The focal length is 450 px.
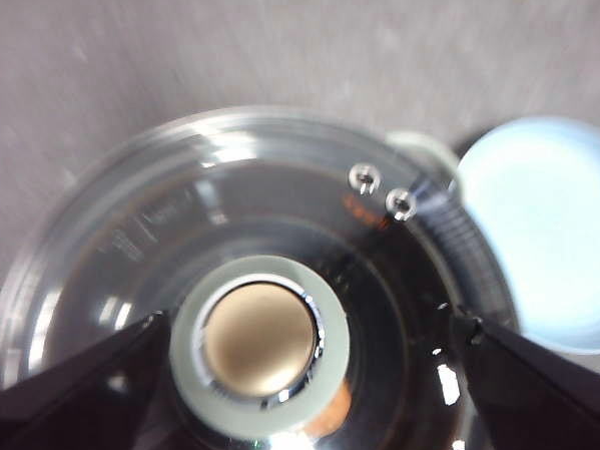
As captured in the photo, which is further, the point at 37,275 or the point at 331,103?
the point at 331,103

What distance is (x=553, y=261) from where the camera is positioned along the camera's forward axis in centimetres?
37.5

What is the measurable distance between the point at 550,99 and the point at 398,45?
15.4 cm

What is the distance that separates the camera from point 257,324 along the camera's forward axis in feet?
0.54

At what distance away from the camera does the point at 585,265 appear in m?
0.38

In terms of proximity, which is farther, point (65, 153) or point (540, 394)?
point (65, 153)

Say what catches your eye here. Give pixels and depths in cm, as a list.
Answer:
- knob [259, 340]: 16.2 cm

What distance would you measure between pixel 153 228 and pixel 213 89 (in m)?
0.20

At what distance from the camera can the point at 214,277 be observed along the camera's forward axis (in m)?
0.18

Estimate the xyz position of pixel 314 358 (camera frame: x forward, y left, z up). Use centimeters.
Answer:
(16.2, -0.5, -4.8)

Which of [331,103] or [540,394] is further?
[331,103]

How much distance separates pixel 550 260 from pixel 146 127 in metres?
0.36

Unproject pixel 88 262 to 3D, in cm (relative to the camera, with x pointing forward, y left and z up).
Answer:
(23.3, 10.6, -1.9)

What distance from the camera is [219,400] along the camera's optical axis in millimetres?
163

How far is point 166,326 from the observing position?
12.9 centimetres

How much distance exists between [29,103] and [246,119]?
256 mm

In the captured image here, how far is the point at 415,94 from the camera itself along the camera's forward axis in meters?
0.42

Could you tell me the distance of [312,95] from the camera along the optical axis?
41.6 centimetres
